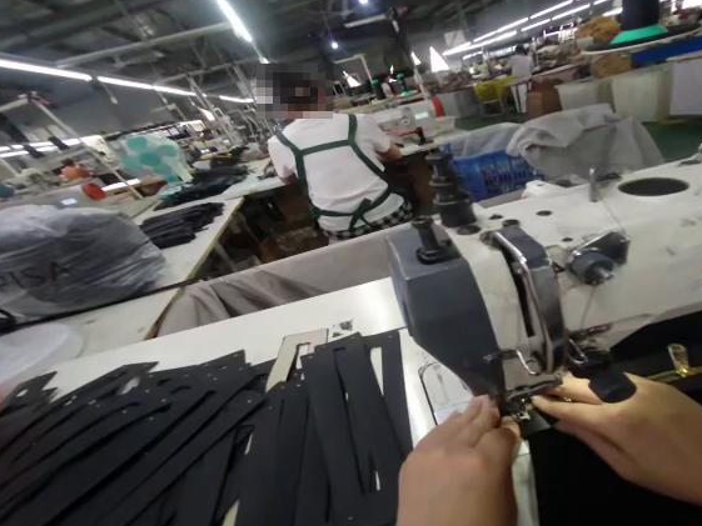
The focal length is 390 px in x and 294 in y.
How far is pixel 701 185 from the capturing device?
0.516 feet

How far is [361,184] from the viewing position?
4.535 feet

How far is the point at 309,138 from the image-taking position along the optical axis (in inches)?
54.64

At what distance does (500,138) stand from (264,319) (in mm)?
1548

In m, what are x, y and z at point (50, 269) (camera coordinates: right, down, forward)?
(-0.595, 0.016, 0.910)

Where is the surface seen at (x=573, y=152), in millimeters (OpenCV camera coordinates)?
(759, -507, 1214)

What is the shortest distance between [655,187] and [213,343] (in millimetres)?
545

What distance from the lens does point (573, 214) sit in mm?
169

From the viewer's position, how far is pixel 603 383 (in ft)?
0.561

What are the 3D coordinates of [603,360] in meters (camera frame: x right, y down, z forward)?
(0.134, 0.069, 0.190)

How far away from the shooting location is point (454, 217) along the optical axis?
7.53 inches

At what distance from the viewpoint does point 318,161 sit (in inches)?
54.56

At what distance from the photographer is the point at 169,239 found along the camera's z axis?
1.373 meters

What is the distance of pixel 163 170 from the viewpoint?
256.6cm
